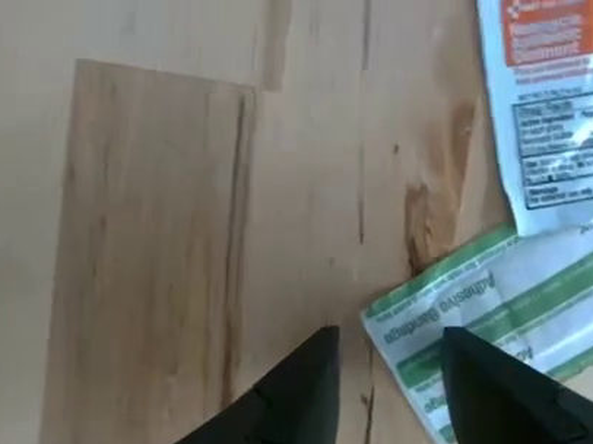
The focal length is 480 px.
(1) How far vertically does the green-and-white strip packet sit from the gripper's forward line, in the gripper's own frame, in cm? Answer in JSON. Count down as positive.
Solution: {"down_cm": -1.1}
